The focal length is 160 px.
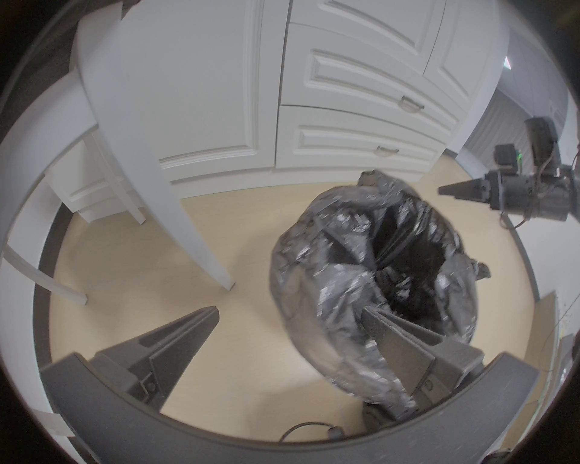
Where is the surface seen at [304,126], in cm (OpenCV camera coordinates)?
(3.8, -27.1, 35.3)

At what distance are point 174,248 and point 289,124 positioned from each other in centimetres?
43.8

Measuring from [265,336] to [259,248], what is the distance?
206 mm

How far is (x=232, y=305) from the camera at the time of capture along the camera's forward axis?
0.309 m

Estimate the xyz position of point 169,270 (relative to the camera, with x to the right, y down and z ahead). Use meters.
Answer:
(-0.300, 0.096, 0.326)

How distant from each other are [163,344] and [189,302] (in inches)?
12.84

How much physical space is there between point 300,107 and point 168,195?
0.354 m

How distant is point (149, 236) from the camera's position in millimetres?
365

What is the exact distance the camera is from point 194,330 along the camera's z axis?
6.4 cm

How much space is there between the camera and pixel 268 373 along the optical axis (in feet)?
0.795

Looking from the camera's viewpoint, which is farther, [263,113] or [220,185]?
[220,185]

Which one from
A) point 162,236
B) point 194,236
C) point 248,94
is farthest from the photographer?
point 162,236

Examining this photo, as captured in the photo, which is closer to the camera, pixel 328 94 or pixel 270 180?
pixel 328 94

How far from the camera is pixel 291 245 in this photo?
13.2cm

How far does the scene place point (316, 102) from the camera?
30.3cm

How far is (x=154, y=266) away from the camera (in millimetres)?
324

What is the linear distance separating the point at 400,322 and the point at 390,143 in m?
0.599

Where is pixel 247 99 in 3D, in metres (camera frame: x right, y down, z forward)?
(-0.089, -0.284, 0.266)

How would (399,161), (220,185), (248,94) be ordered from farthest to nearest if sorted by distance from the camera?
1. (399,161)
2. (220,185)
3. (248,94)

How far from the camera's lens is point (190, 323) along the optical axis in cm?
6.5

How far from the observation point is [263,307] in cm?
31.6

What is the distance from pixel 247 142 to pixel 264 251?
27.9cm

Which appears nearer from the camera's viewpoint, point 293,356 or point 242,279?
point 293,356
